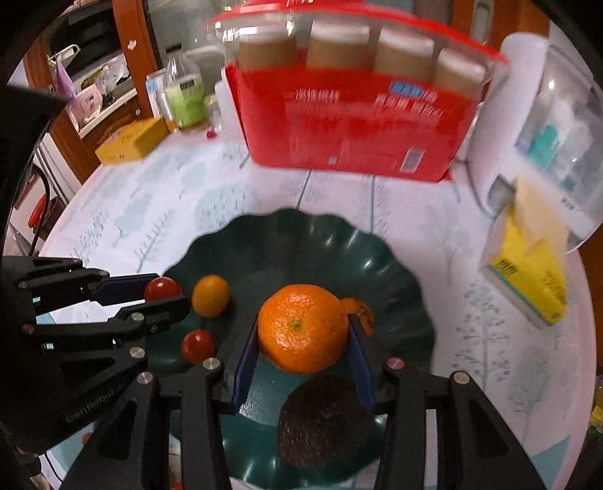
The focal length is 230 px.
How wide should I open the fingers to get around the mandarin orange? Answer: Roughly 4.4cm
Which lies at a shorter distance from the camera: the yellow kumquat or the dark green scalloped bowl? Answer: The yellow kumquat
Tell me how far into the scene the avocado sits, measured from the camera. Answer: Roughly 10.2cm
